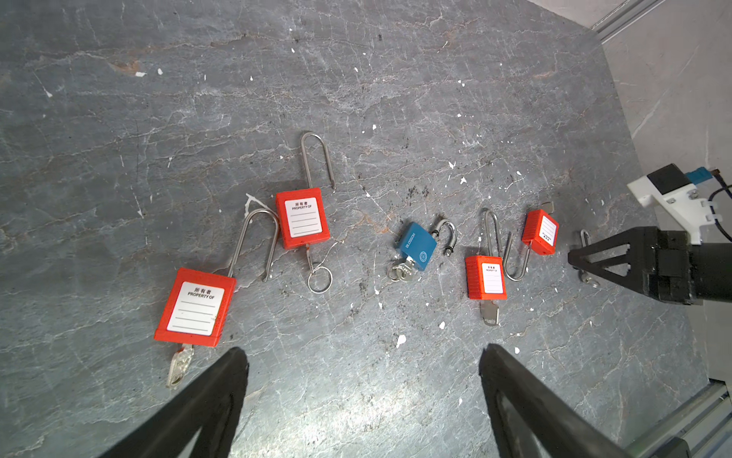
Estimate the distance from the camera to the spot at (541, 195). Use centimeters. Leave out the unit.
38.9
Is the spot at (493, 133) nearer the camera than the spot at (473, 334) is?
no
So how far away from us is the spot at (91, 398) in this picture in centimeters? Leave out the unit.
16.6
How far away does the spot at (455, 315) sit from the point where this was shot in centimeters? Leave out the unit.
28.5
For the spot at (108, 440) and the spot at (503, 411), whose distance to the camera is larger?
spot at (108, 440)
